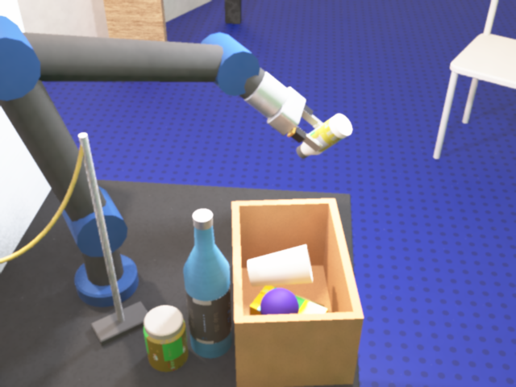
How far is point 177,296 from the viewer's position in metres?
1.196

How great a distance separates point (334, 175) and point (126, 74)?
1.747m

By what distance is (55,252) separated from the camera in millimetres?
1295

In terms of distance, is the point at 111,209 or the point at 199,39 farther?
the point at 199,39

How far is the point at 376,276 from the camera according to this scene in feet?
7.114

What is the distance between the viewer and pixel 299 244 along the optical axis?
4.009 ft

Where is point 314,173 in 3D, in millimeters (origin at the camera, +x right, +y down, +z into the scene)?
(251, -87, 2665)

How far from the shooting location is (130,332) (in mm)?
1122

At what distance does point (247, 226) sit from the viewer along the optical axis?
3.888 ft

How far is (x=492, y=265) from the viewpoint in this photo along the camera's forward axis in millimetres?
2212

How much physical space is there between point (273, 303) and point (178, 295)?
0.893 ft

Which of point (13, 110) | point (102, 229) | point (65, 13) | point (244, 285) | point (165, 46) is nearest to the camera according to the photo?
point (13, 110)

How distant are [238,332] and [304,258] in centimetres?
19.9

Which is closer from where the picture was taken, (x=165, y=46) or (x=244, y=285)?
(x=165, y=46)

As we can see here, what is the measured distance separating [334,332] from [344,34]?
3.207 metres

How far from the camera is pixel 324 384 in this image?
40.70 inches

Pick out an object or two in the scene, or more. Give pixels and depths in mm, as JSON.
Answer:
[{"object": "jar", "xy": [165, 339], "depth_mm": 1000}]

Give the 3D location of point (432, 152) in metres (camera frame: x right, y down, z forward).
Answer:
(0.810, -0.189, 2.798)
